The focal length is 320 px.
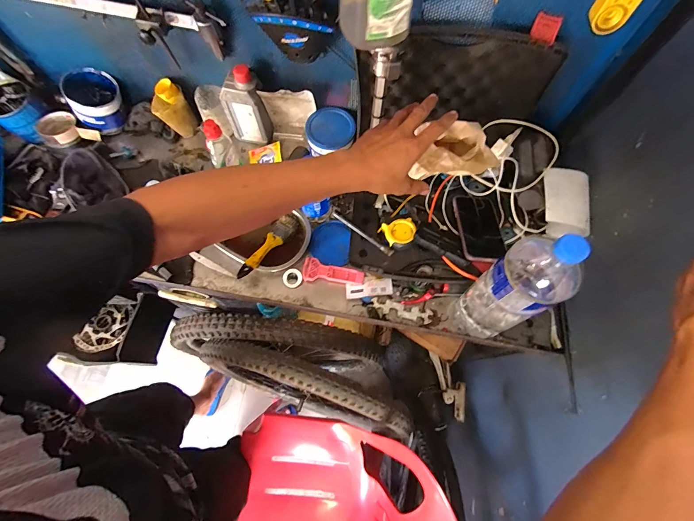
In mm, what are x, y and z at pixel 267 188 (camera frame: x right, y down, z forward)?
(-88, -81, 358)

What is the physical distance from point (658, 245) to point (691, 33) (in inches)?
11.16

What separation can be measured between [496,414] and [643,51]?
0.789 metres

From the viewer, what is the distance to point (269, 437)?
0.912 m

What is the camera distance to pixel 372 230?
0.640m

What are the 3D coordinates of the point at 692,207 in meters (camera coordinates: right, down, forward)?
(0.421, -0.065, 0.390)

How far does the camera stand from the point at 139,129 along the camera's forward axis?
0.754 metres

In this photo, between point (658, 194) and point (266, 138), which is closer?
point (658, 194)

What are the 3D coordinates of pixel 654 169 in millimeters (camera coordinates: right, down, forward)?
(437, -129, 456)

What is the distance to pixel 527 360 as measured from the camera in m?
0.713

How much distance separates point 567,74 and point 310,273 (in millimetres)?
562

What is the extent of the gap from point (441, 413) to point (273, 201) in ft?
3.545

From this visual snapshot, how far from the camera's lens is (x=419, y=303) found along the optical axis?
620mm

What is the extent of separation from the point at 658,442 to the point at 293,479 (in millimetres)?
885

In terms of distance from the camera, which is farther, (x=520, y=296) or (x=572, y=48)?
(x=572, y=48)

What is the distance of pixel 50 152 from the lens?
74.4 centimetres

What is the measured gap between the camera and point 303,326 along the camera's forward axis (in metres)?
0.800

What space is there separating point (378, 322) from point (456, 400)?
650mm

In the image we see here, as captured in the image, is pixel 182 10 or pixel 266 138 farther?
pixel 266 138

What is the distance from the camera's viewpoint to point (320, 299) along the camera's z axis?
2.060 feet

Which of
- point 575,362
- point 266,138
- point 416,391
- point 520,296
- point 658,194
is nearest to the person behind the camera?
point 520,296

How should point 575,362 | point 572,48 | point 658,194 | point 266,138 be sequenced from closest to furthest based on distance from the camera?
point 658,194 → point 572,48 → point 575,362 → point 266,138

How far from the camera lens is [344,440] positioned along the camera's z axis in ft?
2.962
